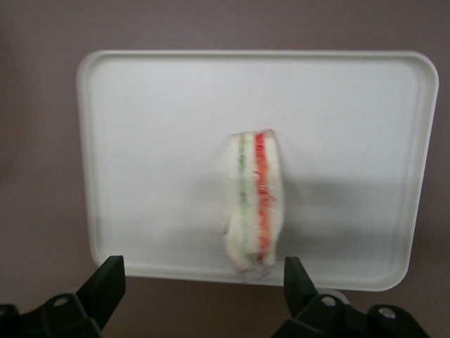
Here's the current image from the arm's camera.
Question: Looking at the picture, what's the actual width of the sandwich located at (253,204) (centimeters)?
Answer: Roughly 5.9 centimeters.

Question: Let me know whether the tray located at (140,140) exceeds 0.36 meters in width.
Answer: no

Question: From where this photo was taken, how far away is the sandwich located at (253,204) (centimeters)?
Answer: Close to 27.2 centimeters.

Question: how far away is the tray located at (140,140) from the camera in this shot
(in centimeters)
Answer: 31.3 centimeters, roughly.

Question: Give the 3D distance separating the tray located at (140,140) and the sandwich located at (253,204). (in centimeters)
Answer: They're about 14.9 centimeters apart.

